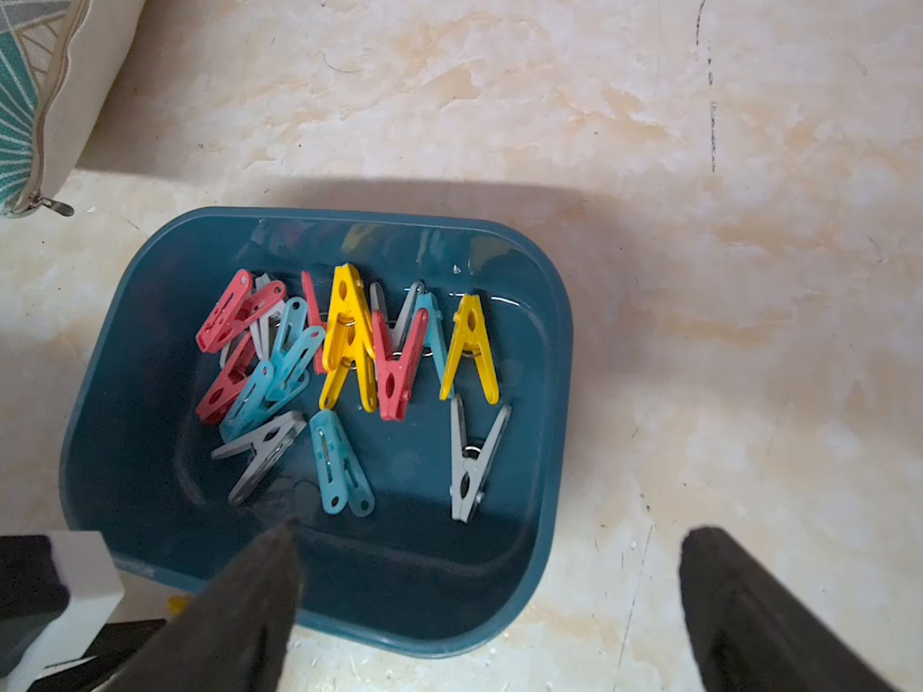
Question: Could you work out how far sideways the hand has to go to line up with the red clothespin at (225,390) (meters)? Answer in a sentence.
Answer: For the fingers to line up with the red clothespin at (225,390), the hand should shift 0.152 m to the left.

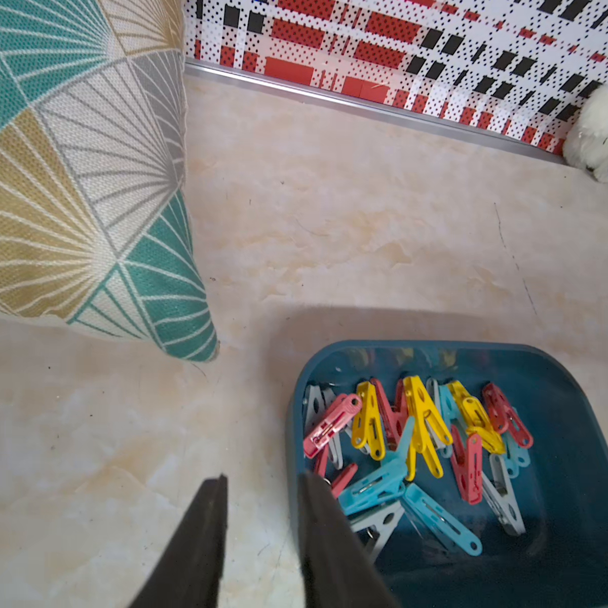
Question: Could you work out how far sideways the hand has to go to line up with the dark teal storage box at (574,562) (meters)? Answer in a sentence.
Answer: For the fingers to line up with the dark teal storage box at (574,562), the hand should shift 0.240 m to the right.

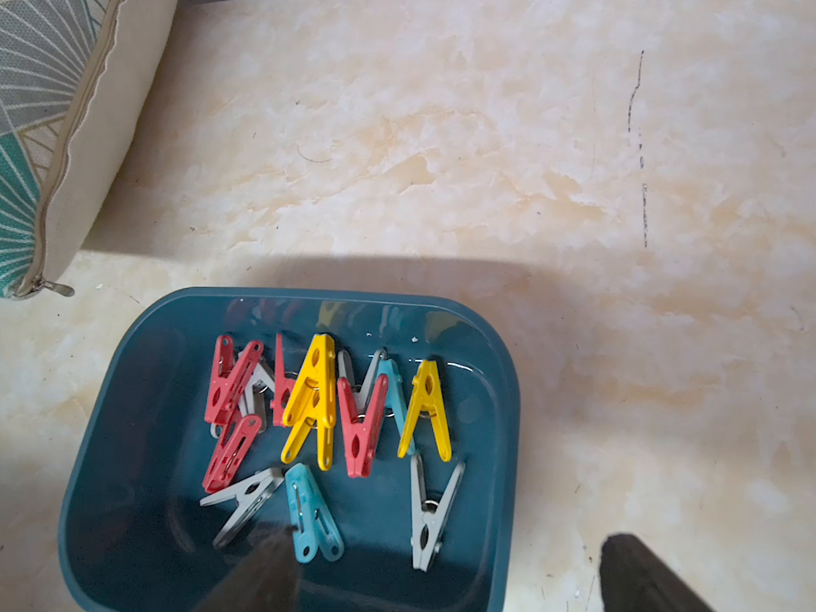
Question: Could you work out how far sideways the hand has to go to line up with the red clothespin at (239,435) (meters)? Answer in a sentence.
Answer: For the fingers to line up with the red clothespin at (239,435), the hand should shift 0.131 m to the left.

